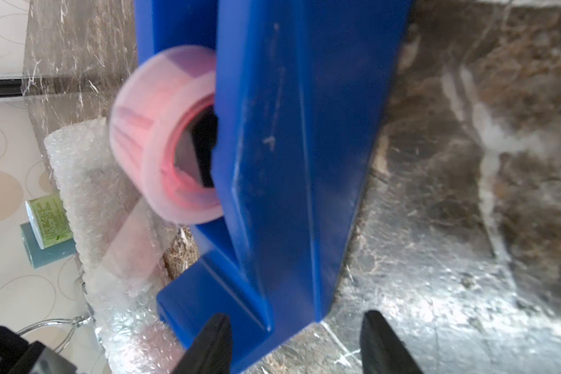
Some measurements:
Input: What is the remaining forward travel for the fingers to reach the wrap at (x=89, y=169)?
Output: 0.166 m
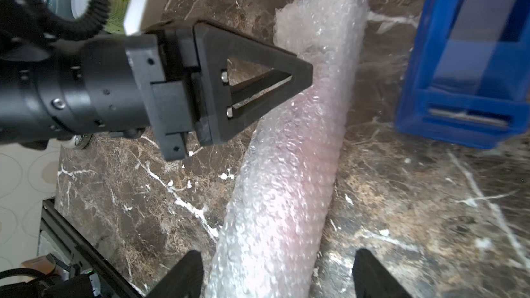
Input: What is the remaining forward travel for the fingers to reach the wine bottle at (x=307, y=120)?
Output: 0.088 m
